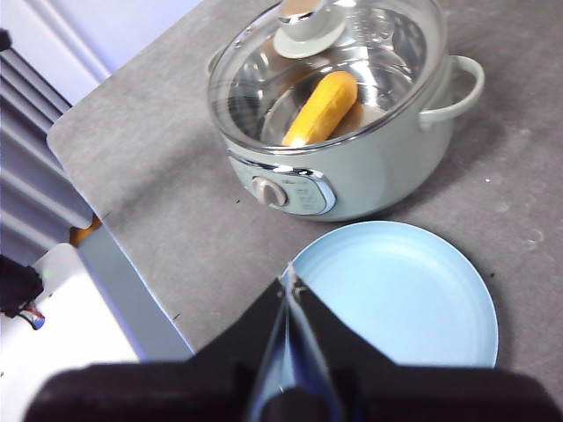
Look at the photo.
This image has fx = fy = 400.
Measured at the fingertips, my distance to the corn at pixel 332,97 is 33.7 centimeters.
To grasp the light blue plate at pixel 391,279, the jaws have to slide right.
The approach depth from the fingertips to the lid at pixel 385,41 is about 35.2 centimeters.
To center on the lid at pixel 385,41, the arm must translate right.
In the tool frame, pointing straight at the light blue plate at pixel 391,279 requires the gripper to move down.
